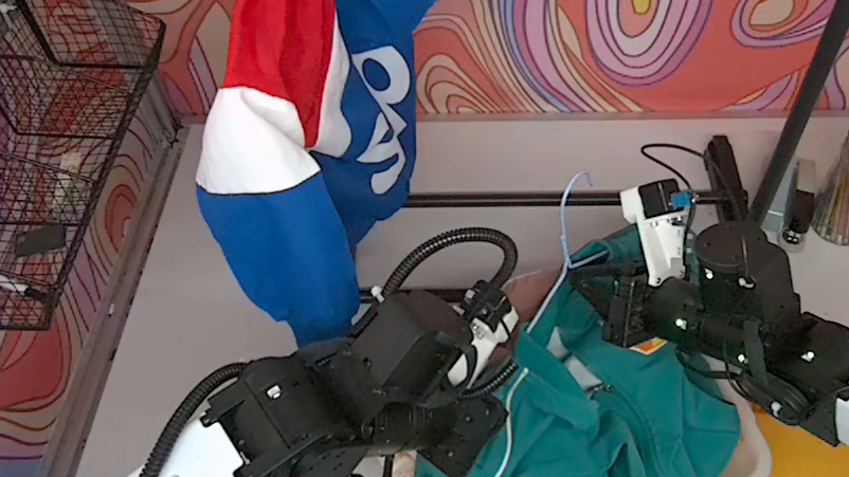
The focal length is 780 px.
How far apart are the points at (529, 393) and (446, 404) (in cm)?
18.4
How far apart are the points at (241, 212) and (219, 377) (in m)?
0.132
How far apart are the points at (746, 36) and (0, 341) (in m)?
1.055
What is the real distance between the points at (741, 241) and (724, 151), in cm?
57.2
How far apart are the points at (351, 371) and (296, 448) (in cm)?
7.4
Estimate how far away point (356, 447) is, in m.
0.498
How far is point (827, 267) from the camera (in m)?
1.075
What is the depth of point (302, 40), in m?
0.611
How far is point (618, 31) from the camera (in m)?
1.153
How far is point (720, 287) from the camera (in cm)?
60.0
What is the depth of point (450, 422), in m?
0.617
